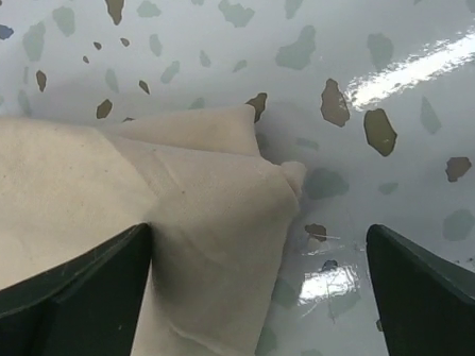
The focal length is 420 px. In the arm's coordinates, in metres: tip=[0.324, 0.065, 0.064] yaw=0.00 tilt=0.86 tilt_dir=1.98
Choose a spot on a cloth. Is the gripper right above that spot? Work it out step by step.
Cloth: pixel (18, 195)
Spot straight below the gripper: (265, 231)
Gap right in the picture ≈ -0.100 m
Gap up in the picture ≈ 0.011 m
Picture right, in the arm's axes = (cos(yaw), sin(yaw)) = (cos(0.00), sin(0.00)) = (1.000, 0.000)
Picture up, in the arm's axes = (-sin(yaw), cos(yaw)) = (0.000, 1.000)
Move = gap right × picture right + gap up × picture up = -0.100 × (1.000, 0.000) + 0.011 × (0.000, 1.000) = (-0.100, 0.011) m
Goal = tip + move = (0.324, 0.065) + (-0.100, 0.011) = (0.224, 0.076) m
Length of the move = √((-0.100)² + 0.011²) = 0.101 m
Lined up (within 0.02 m)? 0.101 ≥ 0.02, so no
